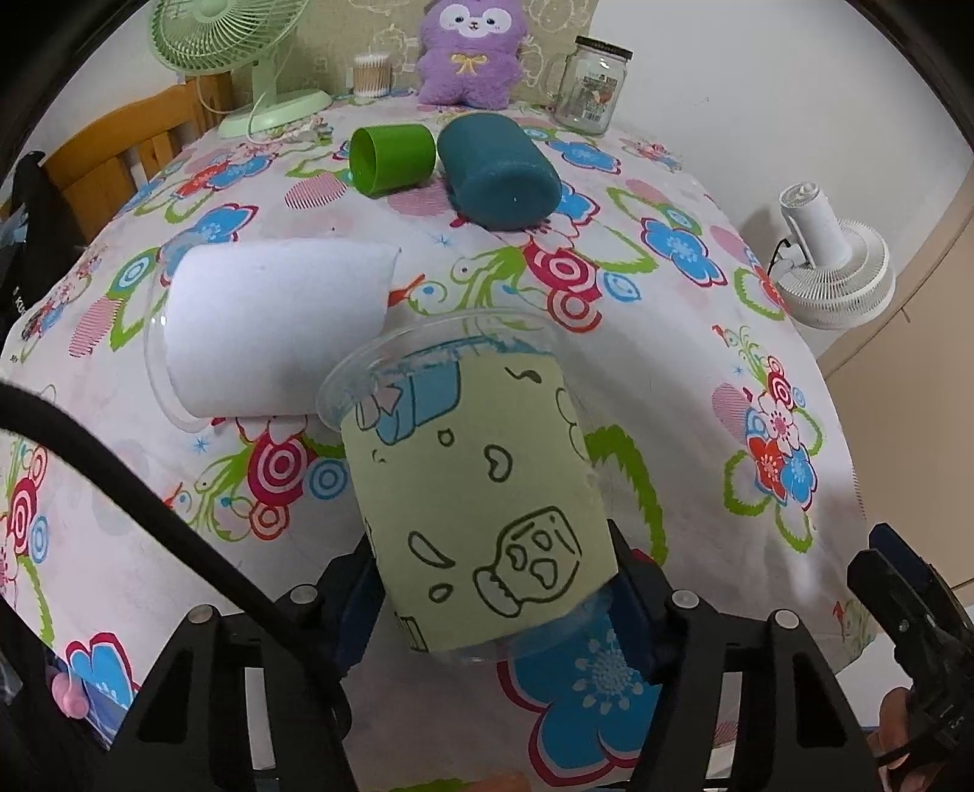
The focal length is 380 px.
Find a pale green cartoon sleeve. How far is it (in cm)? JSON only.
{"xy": [480, 487], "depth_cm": 7.5}
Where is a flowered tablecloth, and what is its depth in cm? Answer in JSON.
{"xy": [699, 378], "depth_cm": 18.6}
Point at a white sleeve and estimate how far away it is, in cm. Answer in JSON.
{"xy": [274, 322], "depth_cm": 9.6}
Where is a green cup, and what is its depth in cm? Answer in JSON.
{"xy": [392, 155], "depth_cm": 19.4}
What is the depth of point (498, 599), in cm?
7.0
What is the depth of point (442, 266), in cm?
19.3
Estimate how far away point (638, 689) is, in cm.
10.9
